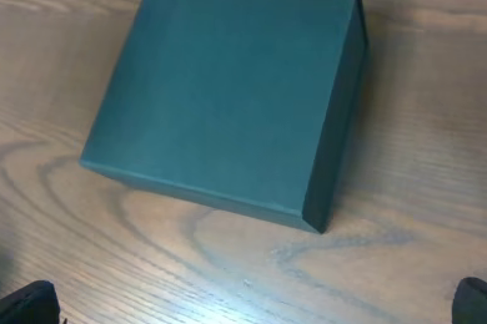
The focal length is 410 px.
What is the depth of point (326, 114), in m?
0.278
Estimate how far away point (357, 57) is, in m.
0.335
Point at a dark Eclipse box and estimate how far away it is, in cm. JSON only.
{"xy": [224, 119], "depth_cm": 30.6}
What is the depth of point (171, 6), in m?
0.362
